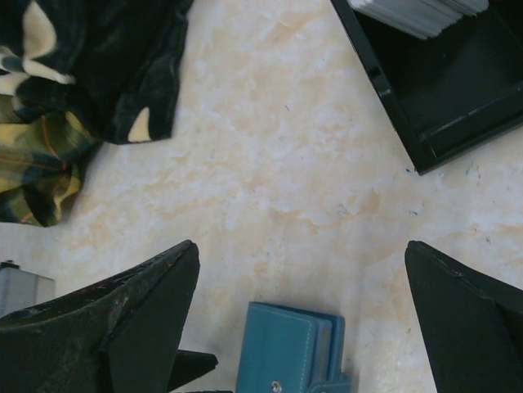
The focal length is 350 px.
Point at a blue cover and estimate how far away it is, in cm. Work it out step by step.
Location: (285, 343)
Edges: (243, 347), (342, 347)
Apparent size = 342 - 243 = 99 px
True size ≈ 7.7 cm
Depth = focal length · true size / apparent size = 350 · 7.7 / 99 = 27.2 cm
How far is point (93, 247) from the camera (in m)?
0.400
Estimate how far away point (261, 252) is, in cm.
31.2
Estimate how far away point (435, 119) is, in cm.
27.5
